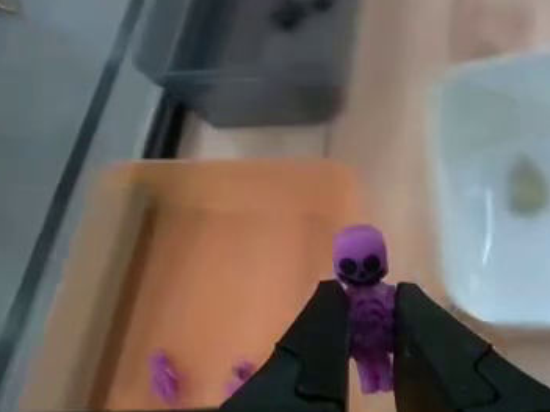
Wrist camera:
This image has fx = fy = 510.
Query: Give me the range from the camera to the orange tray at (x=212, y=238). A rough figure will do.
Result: 15 inches
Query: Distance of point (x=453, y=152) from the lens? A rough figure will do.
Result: 12 inches
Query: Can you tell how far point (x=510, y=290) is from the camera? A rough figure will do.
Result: 11 inches
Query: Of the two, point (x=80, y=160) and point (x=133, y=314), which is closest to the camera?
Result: point (x=133, y=314)
